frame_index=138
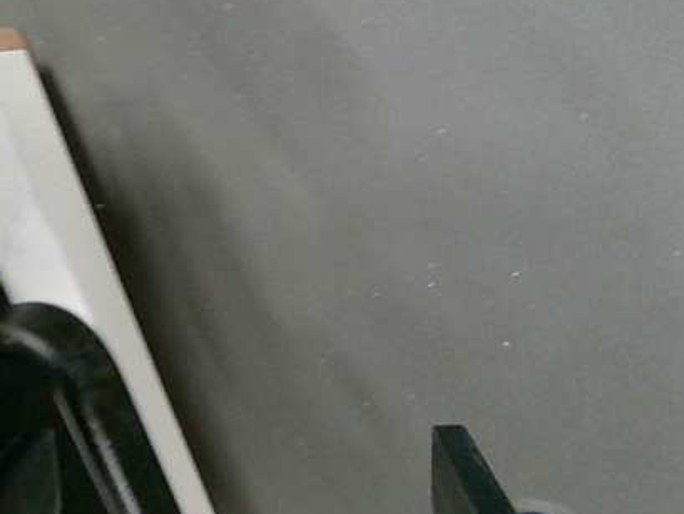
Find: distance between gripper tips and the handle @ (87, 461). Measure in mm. approximately 41mm
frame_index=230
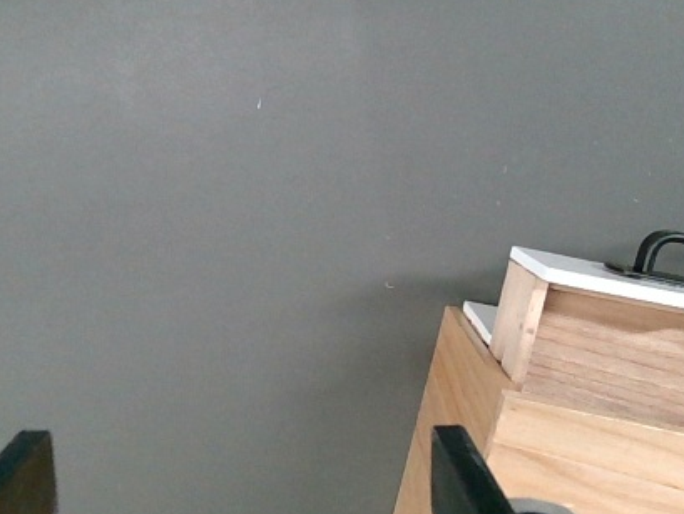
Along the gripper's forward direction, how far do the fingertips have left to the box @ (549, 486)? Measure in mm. approximately 228mm
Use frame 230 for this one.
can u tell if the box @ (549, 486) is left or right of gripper right
